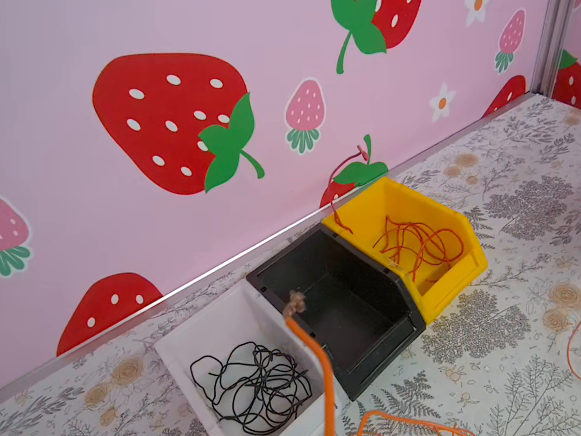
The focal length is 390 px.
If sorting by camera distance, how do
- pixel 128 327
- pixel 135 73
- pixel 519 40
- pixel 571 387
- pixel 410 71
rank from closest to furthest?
1. pixel 571 387
2. pixel 135 73
3. pixel 128 327
4. pixel 410 71
5. pixel 519 40

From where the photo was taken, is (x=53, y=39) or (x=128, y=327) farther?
(x=128, y=327)

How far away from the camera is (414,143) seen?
0.738 meters

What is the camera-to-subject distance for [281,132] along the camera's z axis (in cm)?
60.5

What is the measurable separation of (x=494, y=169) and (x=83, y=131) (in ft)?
1.938

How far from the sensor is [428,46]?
2.168 ft

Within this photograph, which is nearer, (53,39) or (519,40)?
(53,39)

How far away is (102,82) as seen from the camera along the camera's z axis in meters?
0.482

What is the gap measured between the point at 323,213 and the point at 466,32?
0.378m

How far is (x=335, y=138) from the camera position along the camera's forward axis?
2.143 feet

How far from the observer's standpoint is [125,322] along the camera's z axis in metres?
0.603

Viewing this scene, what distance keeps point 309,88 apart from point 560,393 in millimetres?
485

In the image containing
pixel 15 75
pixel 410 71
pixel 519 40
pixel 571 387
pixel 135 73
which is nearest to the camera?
pixel 571 387

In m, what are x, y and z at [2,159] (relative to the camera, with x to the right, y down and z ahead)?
(-0.294, -0.052, 0.469)

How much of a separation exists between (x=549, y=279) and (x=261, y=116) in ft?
1.432

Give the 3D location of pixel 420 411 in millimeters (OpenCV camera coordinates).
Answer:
(138, 192, 380)

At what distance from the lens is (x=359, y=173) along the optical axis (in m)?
0.705

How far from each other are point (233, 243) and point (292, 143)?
0.172m

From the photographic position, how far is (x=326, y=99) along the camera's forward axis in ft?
2.020

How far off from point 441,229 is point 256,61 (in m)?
0.310

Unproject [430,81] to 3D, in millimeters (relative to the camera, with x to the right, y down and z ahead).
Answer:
(247, -218, 694)

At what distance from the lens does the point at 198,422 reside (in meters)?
0.436
